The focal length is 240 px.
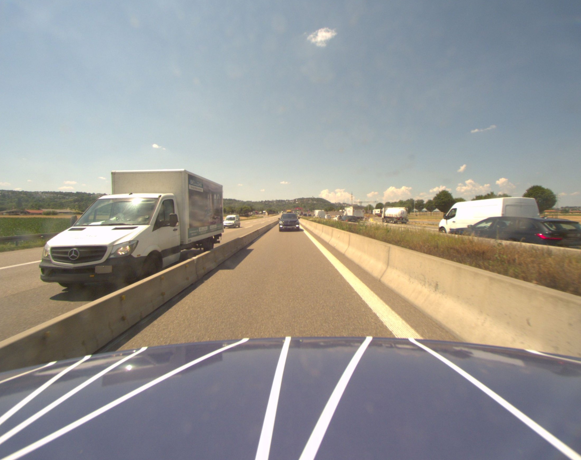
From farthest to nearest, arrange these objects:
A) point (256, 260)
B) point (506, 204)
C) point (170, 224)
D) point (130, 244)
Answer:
point (506, 204), point (256, 260), point (170, 224), point (130, 244)

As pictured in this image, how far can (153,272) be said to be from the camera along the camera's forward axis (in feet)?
18.9

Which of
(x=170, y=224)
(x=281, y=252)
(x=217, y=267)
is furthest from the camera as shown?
(x=281, y=252)

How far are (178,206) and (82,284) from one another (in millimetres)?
3097

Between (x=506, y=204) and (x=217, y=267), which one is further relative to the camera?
(x=506, y=204)

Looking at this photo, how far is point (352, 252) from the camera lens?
8172mm

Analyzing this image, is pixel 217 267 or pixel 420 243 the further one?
pixel 217 267

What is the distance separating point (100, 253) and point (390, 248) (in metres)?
6.93

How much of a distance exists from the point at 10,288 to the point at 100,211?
9.75 ft

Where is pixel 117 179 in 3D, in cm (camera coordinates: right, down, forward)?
(-528, -152, 712)

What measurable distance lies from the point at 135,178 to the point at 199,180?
74.2 inches

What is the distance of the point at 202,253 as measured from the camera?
1100 centimetres

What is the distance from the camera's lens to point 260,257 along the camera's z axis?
9.58m

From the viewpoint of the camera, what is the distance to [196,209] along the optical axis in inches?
315

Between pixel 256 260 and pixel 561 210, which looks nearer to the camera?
pixel 256 260

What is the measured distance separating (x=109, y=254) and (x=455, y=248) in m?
7.21

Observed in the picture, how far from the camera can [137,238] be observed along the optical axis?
5314mm

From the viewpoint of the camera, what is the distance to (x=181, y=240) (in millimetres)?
7230

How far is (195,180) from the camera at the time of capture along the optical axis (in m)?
7.85

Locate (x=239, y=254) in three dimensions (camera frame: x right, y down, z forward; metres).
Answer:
(-2.24, 1.05, 10.50)

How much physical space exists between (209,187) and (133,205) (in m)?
3.49

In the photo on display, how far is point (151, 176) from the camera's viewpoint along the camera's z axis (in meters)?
7.07

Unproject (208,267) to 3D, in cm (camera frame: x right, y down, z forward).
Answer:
(-235, 104, 686)
